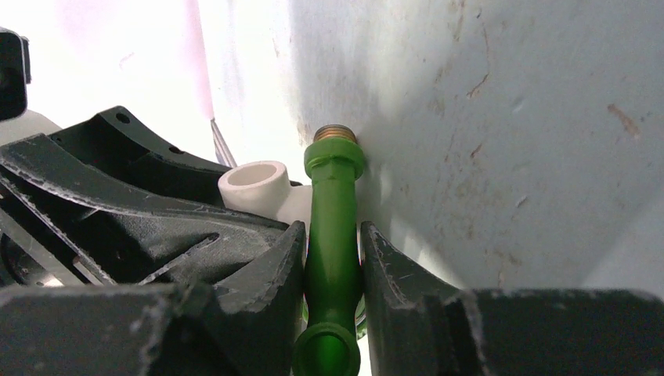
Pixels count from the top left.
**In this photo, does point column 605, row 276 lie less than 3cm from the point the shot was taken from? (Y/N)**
N

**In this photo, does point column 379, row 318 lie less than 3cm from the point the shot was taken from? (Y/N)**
N

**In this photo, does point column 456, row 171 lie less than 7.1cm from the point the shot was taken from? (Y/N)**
N

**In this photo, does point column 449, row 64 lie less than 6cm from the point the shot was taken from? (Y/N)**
N

